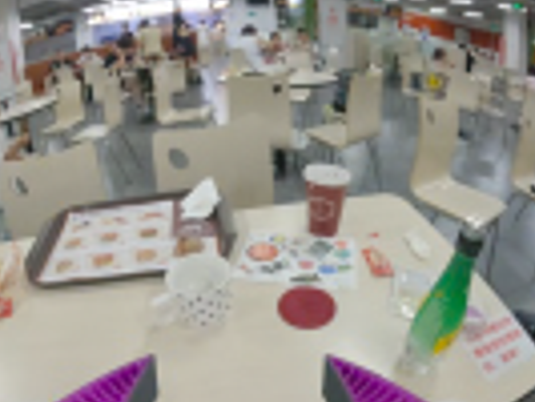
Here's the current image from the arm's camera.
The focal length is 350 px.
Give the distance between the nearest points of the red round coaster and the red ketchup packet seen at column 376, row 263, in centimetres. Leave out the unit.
11
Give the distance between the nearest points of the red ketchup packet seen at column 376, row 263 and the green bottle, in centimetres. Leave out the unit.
19
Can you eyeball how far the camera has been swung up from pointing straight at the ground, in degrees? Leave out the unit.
61
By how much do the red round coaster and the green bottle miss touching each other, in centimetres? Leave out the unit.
13
